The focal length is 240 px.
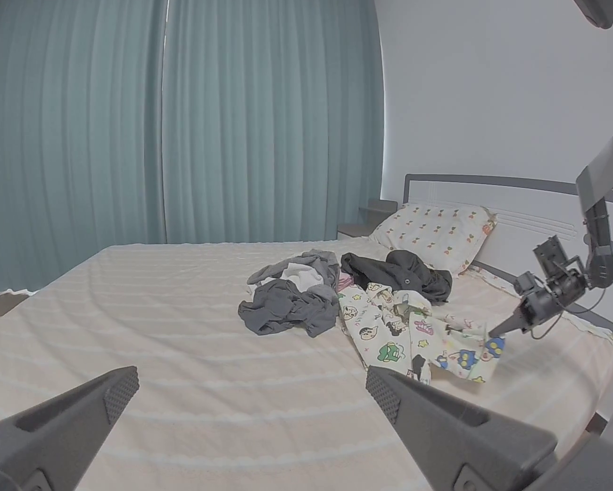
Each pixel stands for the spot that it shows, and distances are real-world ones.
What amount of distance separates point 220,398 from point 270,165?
1.50 meters

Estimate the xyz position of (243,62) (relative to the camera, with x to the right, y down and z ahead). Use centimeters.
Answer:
(-36.7, -124.8, 138.1)

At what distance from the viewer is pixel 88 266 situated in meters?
0.82

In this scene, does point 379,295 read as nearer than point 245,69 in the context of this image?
Yes

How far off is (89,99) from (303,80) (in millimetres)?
1490

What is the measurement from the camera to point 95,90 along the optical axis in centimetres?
104.1

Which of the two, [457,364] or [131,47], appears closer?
[457,364]

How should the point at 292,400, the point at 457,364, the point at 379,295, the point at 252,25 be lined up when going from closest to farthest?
the point at 292,400 < the point at 457,364 < the point at 379,295 < the point at 252,25

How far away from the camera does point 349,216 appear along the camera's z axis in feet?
6.72

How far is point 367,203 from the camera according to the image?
207.0cm

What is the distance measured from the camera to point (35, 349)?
302 millimetres

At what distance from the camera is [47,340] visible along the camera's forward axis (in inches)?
13.52

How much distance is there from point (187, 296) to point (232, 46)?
5.425ft

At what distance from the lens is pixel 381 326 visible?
529 millimetres

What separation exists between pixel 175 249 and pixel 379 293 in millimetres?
1043

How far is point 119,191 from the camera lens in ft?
4.13

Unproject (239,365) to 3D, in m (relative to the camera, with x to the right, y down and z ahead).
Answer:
(-0.124, 0.237, 0.436)

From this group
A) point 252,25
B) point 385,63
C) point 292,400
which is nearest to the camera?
point 292,400

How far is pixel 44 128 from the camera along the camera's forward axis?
948 millimetres

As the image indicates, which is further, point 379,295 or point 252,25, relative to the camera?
point 252,25

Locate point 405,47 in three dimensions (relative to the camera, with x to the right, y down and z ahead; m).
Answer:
(0.793, -1.412, 1.470)

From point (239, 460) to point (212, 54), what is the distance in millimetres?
1947

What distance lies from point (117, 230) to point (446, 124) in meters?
2.19
